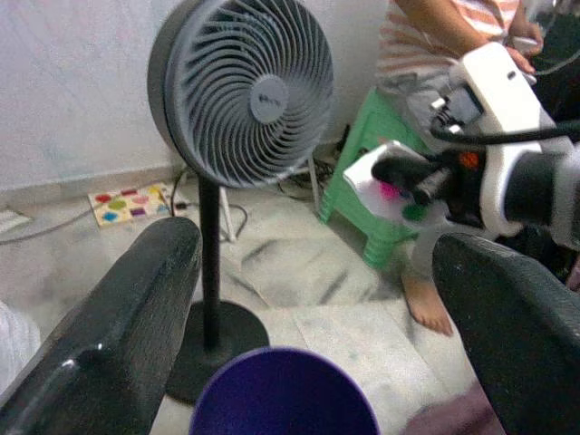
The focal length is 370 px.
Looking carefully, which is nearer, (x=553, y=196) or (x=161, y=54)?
(x=553, y=196)

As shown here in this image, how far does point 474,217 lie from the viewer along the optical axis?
9.34 inches

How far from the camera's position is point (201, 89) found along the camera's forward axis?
1.362 ft

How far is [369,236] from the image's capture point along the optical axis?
4.036ft

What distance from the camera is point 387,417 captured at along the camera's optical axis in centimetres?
86.4

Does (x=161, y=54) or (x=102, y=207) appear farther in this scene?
(x=102, y=207)

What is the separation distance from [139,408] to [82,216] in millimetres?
1324

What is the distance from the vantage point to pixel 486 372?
80mm

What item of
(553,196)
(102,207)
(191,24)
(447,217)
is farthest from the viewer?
(102,207)

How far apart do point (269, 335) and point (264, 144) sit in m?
0.635

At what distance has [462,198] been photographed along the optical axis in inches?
9.36

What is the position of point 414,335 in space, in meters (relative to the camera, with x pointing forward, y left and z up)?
(1.056, -0.351, -0.335)

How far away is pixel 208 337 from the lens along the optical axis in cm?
87.6

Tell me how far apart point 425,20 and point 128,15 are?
83.6 centimetres

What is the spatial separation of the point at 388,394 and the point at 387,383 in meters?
0.028

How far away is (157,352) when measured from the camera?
72 millimetres

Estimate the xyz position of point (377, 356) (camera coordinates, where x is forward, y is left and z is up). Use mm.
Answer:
(987, -228, -368)

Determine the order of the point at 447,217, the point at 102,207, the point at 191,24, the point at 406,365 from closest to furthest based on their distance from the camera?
the point at 447,217 → the point at 191,24 → the point at 406,365 → the point at 102,207

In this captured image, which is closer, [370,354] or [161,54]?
[161,54]

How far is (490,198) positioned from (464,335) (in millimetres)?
151

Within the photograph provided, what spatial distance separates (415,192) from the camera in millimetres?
230

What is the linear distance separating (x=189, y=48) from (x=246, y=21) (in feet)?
0.248

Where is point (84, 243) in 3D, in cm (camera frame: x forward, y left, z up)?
(112.5, 63.3, -7.5)
